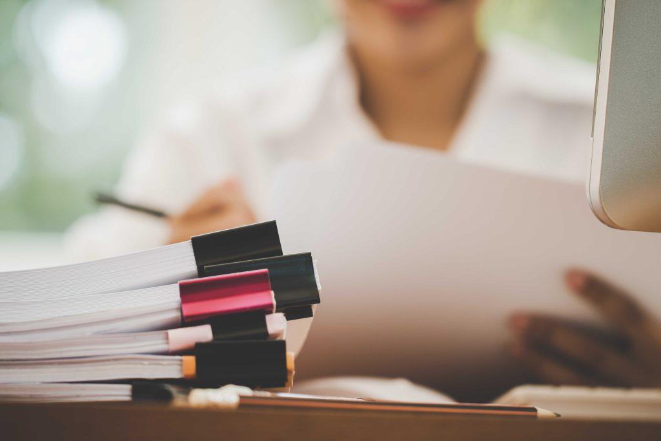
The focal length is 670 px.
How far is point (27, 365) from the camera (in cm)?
23.7
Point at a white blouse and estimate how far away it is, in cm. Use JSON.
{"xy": [328, 121], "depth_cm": 61.5}
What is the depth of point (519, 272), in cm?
30.8
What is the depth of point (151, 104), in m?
0.788
